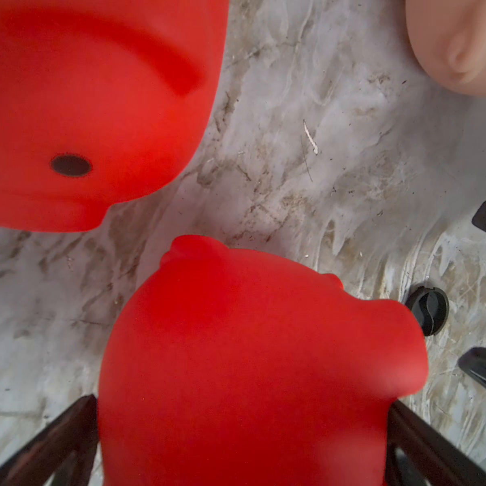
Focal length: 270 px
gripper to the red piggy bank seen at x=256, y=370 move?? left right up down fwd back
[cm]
The move is 0.5 centimetres right, 2.8 centimetres up and 0.9 centimetres back.
